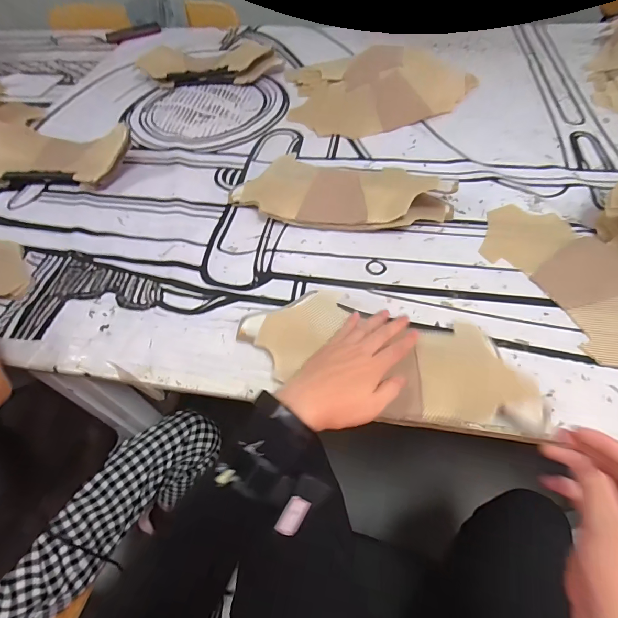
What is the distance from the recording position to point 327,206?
23.87 inches

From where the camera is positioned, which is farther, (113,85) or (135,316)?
(113,85)

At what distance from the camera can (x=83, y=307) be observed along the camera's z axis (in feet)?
1.788

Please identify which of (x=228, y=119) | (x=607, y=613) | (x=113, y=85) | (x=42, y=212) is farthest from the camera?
(x=113, y=85)

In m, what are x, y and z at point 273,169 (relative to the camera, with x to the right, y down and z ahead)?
(-0.062, -0.243, 0.646)

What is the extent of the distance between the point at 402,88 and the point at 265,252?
463mm

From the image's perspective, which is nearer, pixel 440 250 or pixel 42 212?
pixel 440 250

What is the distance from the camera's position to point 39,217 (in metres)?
0.686

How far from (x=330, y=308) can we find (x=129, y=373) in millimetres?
270

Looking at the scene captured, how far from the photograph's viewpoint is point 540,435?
0.395 metres

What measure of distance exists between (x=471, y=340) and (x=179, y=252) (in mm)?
449

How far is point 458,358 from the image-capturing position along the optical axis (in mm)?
424

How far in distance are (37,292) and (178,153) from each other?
0.368m

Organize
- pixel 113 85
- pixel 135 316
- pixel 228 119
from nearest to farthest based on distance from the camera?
pixel 135 316, pixel 228 119, pixel 113 85

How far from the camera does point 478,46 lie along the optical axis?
3.057 ft

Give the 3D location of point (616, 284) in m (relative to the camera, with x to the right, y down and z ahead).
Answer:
(0.404, -0.033, 0.488)

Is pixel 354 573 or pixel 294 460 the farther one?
pixel 354 573

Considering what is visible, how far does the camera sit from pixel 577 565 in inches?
11.37

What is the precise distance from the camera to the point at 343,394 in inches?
15.10

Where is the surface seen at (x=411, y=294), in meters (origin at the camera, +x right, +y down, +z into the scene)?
(0.144, -0.020, 0.520)

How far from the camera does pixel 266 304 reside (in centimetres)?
52.5

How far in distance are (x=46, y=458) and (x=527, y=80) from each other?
1287mm

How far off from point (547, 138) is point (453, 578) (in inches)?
30.59
